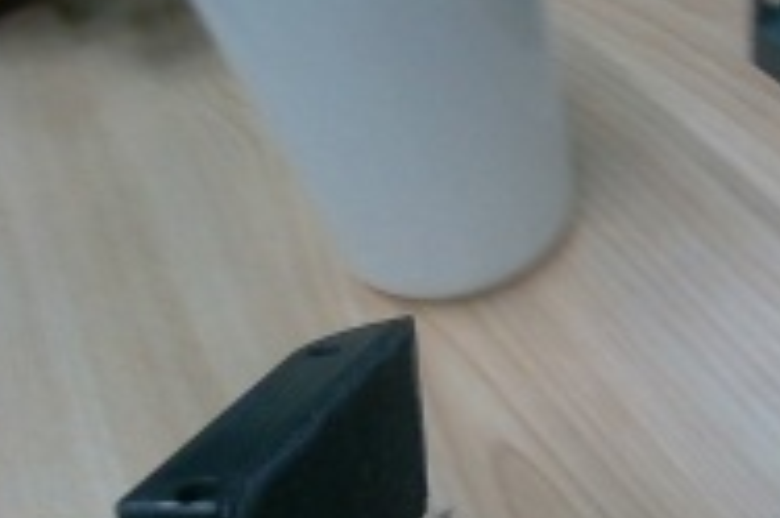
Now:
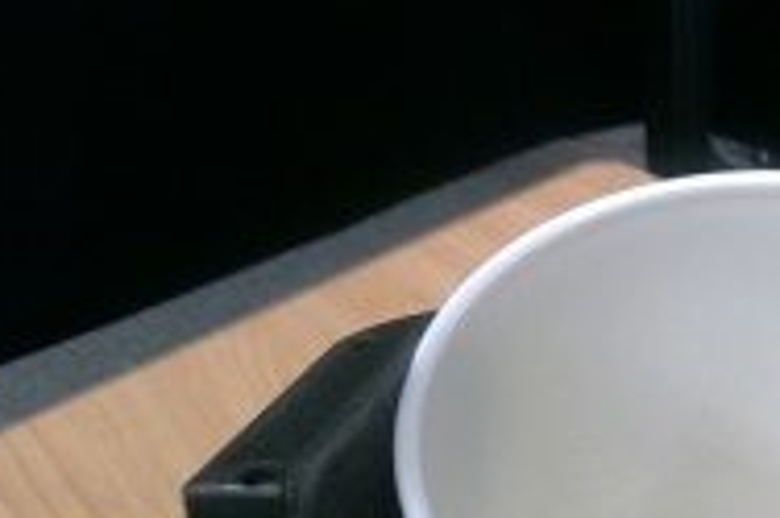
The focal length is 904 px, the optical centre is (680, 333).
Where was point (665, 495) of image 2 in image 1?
out of view
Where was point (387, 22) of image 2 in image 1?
out of view
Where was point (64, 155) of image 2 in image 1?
out of view
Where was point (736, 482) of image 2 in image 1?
out of view
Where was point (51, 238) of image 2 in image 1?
out of view
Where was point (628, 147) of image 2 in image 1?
out of view
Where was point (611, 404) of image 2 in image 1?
out of view
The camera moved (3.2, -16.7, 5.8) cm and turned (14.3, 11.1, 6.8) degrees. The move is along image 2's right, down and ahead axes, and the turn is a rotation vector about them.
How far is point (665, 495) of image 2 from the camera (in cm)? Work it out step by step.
Same point in image 1: out of view, so can't triangulate
Depth ≈ 13.5 cm
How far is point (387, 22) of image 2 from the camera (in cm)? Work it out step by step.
Same point in image 1: out of view, so can't triangulate
Depth ≈ 113.1 cm
